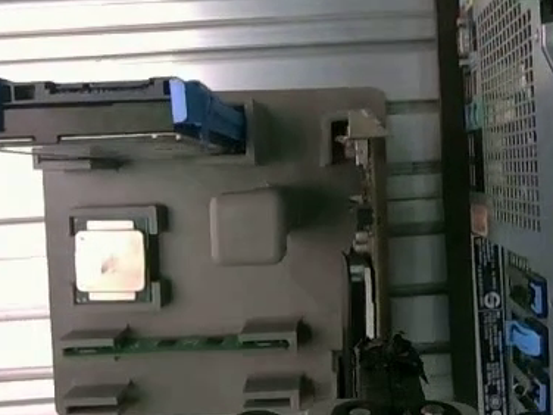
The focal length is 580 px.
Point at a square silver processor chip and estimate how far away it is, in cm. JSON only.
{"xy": [111, 247], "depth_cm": 35.2}
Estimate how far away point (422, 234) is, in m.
0.379
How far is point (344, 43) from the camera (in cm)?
37.3
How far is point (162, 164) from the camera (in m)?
0.367
